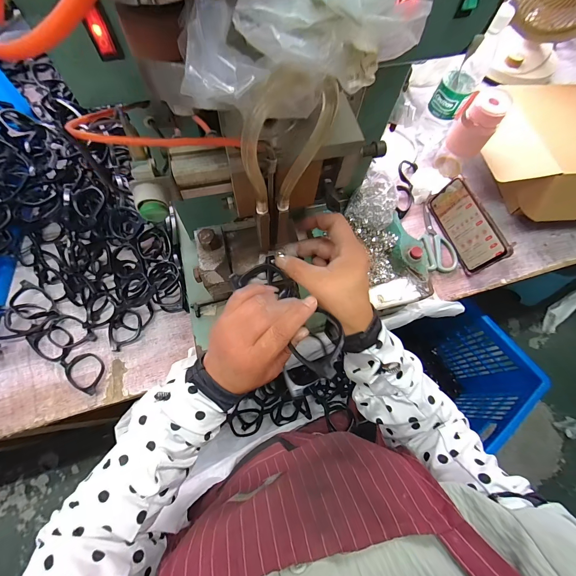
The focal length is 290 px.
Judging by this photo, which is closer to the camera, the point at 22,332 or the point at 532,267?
the point at 22,332

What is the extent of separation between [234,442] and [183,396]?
275mm

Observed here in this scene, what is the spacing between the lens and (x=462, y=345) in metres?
1.012

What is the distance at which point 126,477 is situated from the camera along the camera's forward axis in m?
0.260

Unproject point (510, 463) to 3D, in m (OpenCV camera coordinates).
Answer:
(0.822, 0.650, 1.074)

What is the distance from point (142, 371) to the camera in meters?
0.437

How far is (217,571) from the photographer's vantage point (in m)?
0.209

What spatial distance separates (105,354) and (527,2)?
3.648ft

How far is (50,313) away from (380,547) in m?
0.517

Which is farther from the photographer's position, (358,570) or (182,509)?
(182,509)

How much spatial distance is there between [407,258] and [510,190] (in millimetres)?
300

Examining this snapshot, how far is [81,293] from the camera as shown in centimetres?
46.3

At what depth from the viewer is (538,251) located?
21.92 inches

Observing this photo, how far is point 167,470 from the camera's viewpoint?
0.872 ft

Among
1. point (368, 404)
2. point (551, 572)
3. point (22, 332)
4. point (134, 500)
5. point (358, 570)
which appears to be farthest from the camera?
point (22, 332)

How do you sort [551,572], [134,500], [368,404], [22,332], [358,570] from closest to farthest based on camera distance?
1. [551,572]
2. [358,570]
3. [134,500]
4. [368,404]
5. [22,332]

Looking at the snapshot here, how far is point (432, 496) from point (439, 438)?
0.250 feet

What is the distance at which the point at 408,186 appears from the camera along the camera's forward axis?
1.910ft

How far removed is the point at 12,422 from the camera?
40.5 centimetres

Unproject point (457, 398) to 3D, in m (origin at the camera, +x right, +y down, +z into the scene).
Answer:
(0.627, 0.411, 1.077)

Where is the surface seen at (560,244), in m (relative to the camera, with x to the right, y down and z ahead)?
(0.532, -0.085, 0.567)

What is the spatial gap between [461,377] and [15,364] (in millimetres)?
1273

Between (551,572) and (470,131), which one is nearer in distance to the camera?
(551,572)
